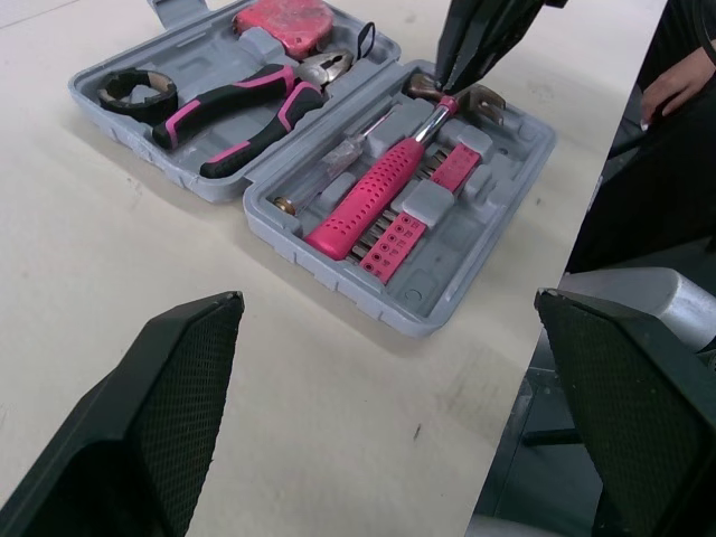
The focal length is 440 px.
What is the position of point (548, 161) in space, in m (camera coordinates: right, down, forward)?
(0.140, -0.081, 0.318)

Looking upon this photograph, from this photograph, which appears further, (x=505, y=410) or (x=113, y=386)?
(x=505, y=410)

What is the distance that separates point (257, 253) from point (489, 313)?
12.7 centimetres

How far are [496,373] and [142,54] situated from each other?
282 millimetres

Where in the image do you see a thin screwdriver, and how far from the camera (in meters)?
[335,168], 0.251 meters

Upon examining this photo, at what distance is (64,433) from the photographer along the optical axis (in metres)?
0.06

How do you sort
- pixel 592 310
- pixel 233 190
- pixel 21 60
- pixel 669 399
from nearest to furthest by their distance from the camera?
1. pixel 669 399
2. pixel 592 310
3. pixel 233 190
4. pixel 21 60

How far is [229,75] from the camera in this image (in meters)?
0.28

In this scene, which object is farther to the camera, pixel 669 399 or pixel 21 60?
pixel 21 60

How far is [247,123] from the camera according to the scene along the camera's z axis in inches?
10.56

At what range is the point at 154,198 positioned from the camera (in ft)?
0.77

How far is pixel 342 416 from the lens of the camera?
0.629 feet

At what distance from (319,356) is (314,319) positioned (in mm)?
19

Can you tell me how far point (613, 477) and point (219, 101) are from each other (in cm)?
26.4

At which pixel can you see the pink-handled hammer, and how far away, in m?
(380,190), 0.244 m

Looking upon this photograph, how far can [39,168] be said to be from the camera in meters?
0.23

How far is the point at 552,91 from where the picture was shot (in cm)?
37.3

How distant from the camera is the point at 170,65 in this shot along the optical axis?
0.28m

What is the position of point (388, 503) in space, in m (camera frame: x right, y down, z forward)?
(0.013, 0.095, 0.177)
